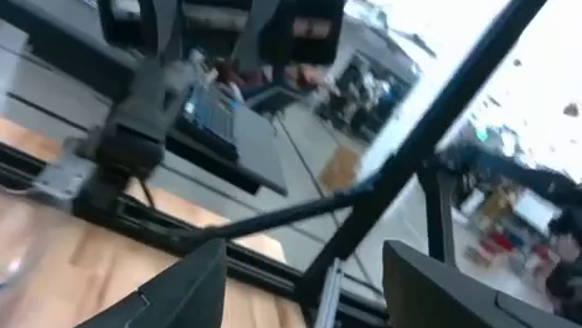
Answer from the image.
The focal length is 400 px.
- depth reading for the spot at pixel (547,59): 98.6 in
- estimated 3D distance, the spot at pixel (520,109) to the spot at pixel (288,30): 108.6 in
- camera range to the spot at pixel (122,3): 11.7 in
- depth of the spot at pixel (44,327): 14.5 in
